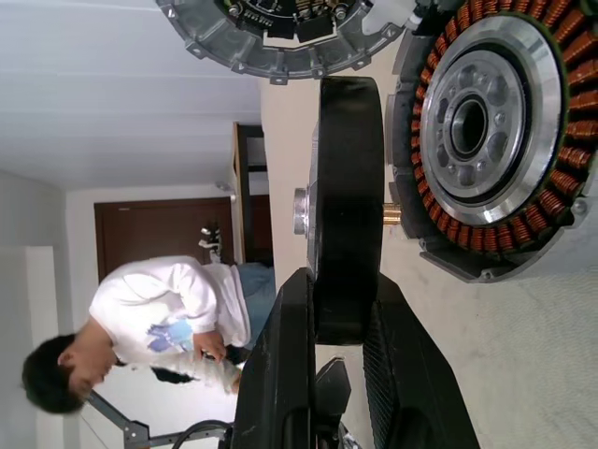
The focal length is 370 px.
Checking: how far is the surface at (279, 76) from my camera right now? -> 5.2 inches from the camera.
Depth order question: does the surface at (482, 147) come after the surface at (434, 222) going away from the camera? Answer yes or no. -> No.
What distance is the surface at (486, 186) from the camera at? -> I'd estimate 4.0 inches.
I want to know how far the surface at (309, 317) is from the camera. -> The surface at (309, 317) sits about 3.0 inches away.
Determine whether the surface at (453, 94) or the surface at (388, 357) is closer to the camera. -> The surface at (388, 357) is closest.
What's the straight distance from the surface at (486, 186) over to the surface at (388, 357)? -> Looks like 2.4 inches.
